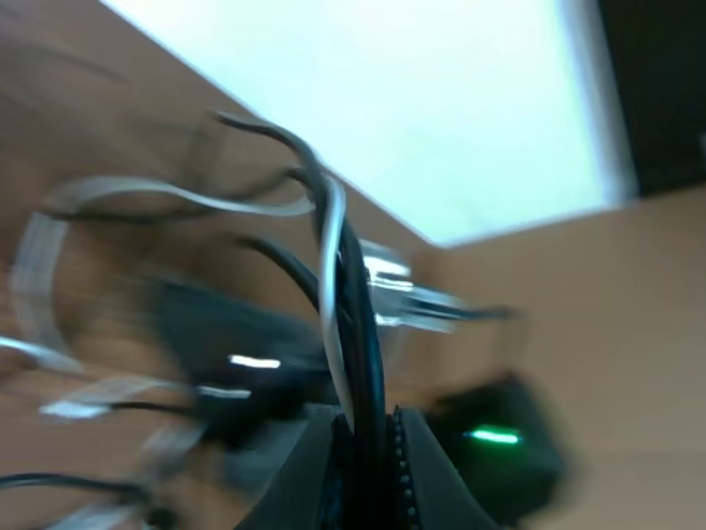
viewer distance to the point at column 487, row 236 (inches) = 38.4
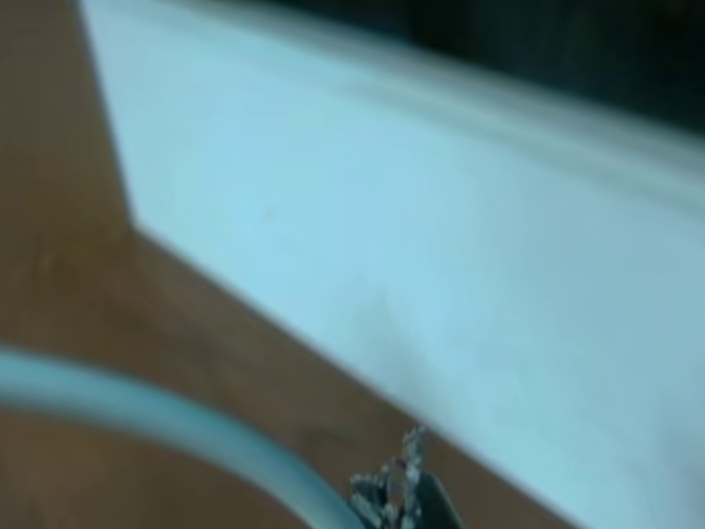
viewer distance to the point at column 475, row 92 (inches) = 21.2
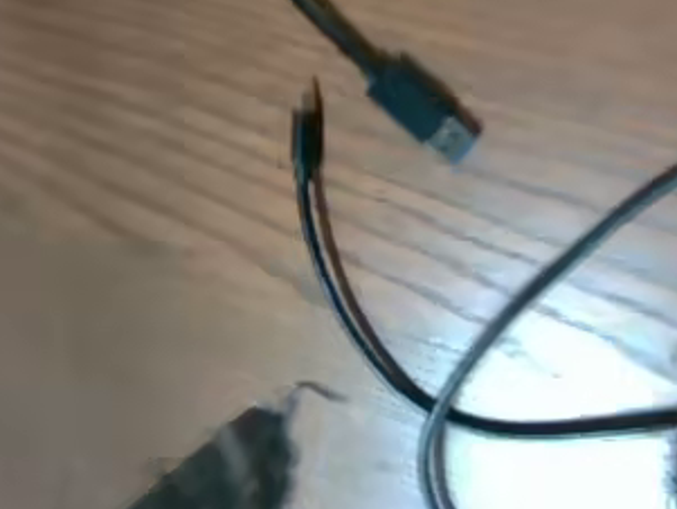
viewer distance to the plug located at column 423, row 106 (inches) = 10.0
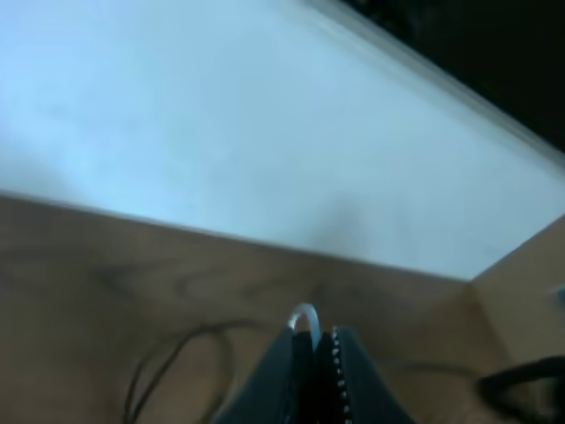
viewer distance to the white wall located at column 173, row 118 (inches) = 18.2
